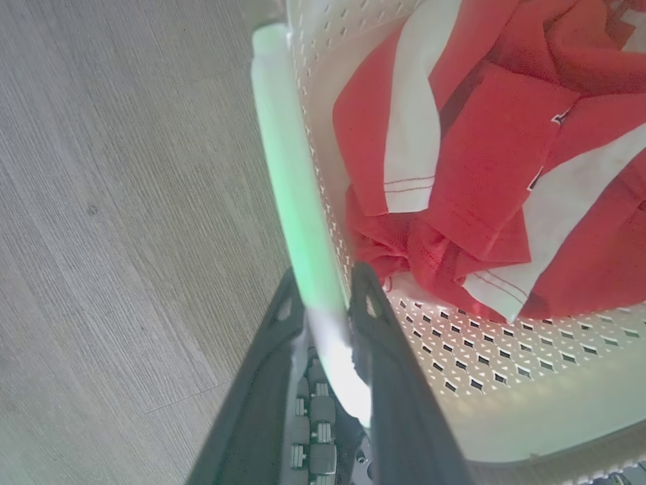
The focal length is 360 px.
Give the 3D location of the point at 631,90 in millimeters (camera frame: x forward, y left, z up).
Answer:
(142, -134, 66)

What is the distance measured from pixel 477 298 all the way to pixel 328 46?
141mm

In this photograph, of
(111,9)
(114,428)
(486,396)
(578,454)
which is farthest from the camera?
(114,428)

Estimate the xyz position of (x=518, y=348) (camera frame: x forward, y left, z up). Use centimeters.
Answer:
(18.1, -10.1, -5.5)

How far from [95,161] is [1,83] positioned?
101 millimetres

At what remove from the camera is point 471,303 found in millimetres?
180

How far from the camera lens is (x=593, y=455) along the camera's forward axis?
0.447 ft

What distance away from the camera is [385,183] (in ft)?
0.51

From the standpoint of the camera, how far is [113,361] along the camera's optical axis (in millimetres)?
388

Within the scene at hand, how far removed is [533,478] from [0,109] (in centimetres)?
46.1

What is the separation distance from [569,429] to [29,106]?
45.5 centimetres

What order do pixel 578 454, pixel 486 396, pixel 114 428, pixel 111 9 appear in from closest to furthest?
1. pixel 578 454
2. pixel 486 396
3. pixel 111 9
4. pixel 114 428

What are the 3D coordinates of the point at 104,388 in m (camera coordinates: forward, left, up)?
(0.395, 0.235, -0.156)

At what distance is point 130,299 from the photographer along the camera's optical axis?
1.224 feet

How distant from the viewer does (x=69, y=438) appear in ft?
1.33

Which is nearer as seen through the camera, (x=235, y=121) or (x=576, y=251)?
(x=576, y=251)

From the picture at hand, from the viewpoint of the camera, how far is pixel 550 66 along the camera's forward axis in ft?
0.48

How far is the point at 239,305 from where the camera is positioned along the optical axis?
15.39 inches

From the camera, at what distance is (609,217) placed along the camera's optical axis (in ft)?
0.56

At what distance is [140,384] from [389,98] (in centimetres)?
39.8

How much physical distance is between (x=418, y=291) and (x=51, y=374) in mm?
404

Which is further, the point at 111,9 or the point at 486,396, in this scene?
the point at 111,9

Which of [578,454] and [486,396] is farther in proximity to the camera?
[486,396]
